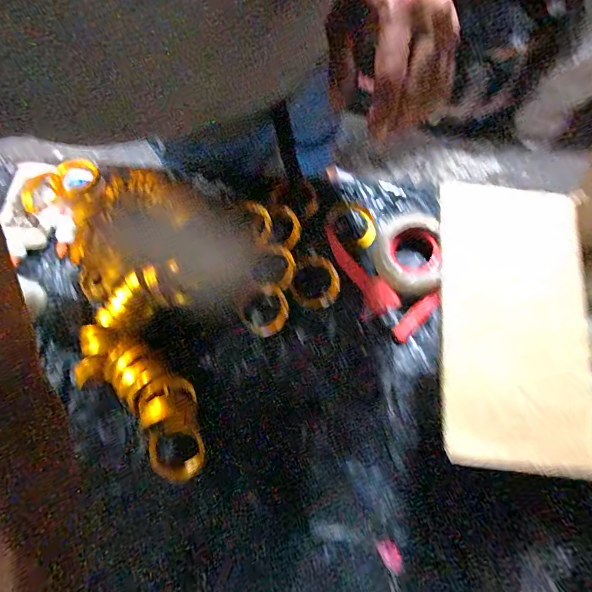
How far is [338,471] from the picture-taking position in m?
0.54

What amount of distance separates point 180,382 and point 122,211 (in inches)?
10.08

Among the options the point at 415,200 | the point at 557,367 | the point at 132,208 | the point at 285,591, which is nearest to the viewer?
the point at 557,367

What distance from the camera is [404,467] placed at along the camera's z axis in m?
0.53

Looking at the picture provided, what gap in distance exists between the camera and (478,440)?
1.095 feet

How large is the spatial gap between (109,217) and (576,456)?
23.22 inches

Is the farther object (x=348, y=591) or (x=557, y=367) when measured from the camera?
(x=348, y=591)

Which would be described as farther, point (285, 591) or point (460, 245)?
point (285, 591)

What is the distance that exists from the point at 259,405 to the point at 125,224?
1.023 ft

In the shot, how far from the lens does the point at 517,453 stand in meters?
0.33

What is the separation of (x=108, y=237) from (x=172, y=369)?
209 mm

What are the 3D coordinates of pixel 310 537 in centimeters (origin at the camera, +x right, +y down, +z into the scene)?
(1.5, 29.3, 51.7)

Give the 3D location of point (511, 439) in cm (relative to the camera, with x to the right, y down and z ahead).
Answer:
(17.0, 11.2, 33.7)

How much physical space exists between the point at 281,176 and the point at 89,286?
33.1 cm

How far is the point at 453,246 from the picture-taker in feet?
1.25

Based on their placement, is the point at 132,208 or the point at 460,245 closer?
the point at 460,245

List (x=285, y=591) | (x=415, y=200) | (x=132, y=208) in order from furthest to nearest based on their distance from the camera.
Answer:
(x=415, y=200) → (x=132, y=208) → (x=285, y=591)

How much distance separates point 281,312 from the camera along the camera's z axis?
580mm

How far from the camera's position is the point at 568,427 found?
34.2 centimetres

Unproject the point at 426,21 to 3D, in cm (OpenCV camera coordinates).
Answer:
(8.3, -17.9, 25.2)

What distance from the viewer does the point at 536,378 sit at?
0.35 metres

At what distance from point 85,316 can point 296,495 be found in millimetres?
389

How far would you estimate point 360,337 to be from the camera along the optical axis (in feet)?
1.89
